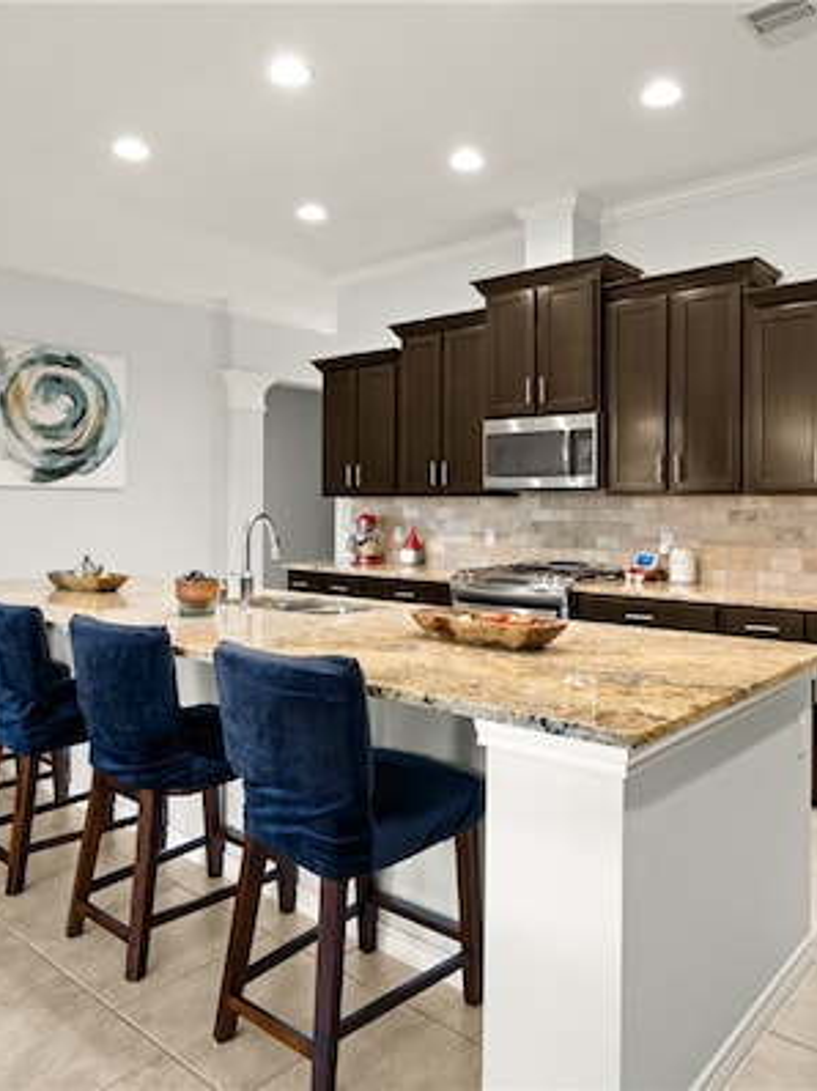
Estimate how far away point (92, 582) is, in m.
3.81
